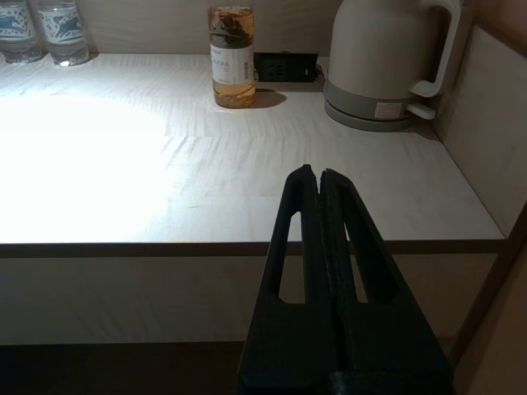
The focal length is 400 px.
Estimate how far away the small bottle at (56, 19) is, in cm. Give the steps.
Physical size ≈ 6.3 cm
Edge pixels: (41, 24), (78, 14)
Size in the image = √((78 − 41)² + (24 − 14)²) = 38 px
Distance = focal length × physical size / size in the image = 400 × 6.3 / 38 = 66.3 cm
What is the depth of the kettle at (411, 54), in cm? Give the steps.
Physical size ≈ 16.8 cm
Edge pixels: (331, 42), (459, 62)
Size in the image = √((459 − 331)² + (62 − 42)²) = 130 px
Distance = focal length × physical size / size in the image = 400 × 16.8 / 130 = 51.7 cm
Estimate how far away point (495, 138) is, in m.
0.415
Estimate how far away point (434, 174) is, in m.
0.482
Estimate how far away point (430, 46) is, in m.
0.501
